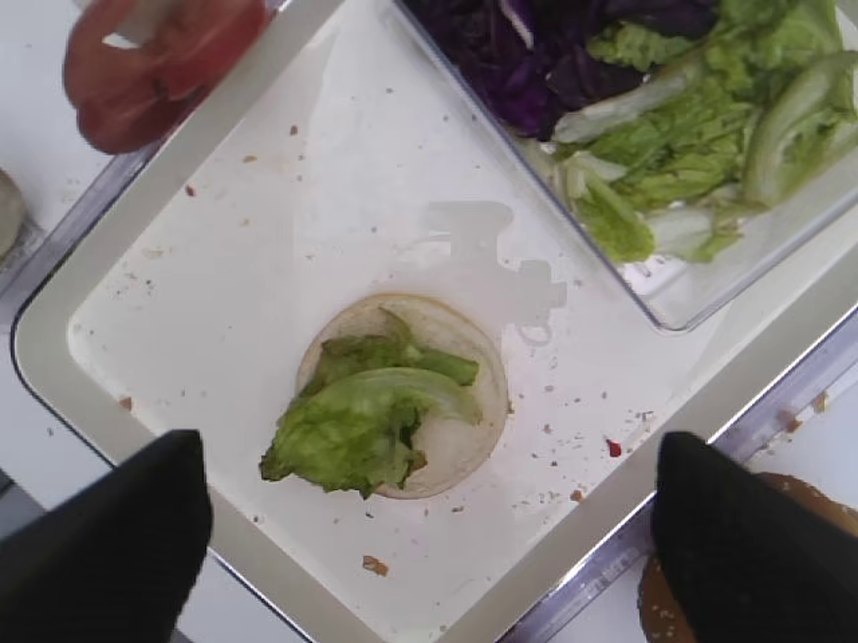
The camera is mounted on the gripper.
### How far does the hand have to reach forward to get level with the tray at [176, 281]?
18.6 cm

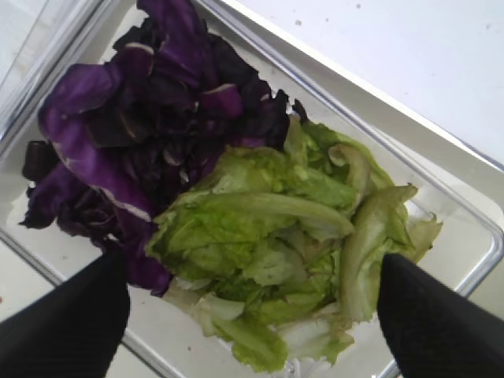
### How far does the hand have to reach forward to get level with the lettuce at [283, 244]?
5.7 cm

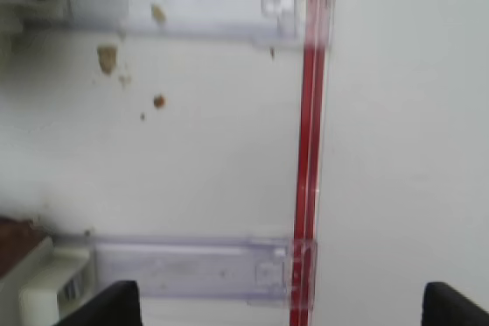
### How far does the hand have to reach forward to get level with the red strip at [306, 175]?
10.7 cm

